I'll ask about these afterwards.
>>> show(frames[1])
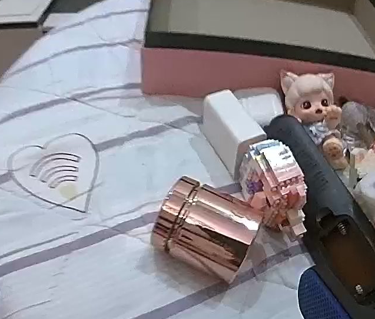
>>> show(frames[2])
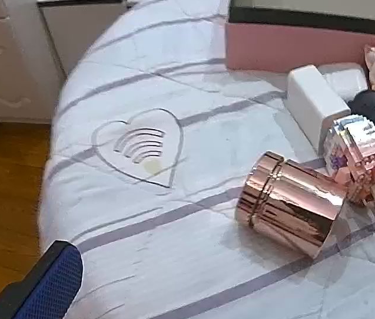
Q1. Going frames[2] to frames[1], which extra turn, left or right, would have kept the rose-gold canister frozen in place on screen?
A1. Left

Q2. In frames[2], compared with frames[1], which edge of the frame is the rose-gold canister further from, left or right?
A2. Left

